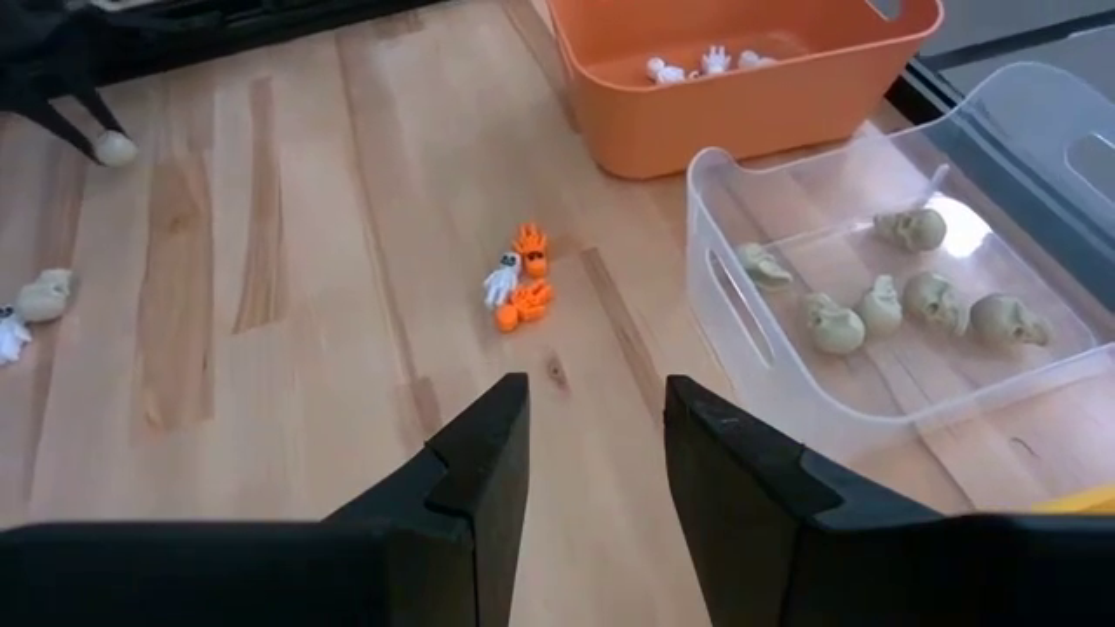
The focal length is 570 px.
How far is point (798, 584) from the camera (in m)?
0.061
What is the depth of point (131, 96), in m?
0.439
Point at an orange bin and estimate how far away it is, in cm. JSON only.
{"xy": [795, 103], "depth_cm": 31.3}
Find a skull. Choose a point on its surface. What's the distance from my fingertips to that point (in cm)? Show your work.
Where the fingertips would meet: pixel (607, 407), depth ≈ 10.9 cm
Skull: pixel (931, 298), depth ≈ 27.1 cm
Forward = object depth − fingertip depth = 27.1 − 10.9 = 16.2 cm
Right of the fingertips ≈ 17.2 cm
Down from the fingertips ≈ -2.4 cm
Straight-line distance = √(forward² + right² + down²) = √(16.2² + 17.2² + (-2.4)²) = 23.7 cm
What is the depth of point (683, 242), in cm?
32.6
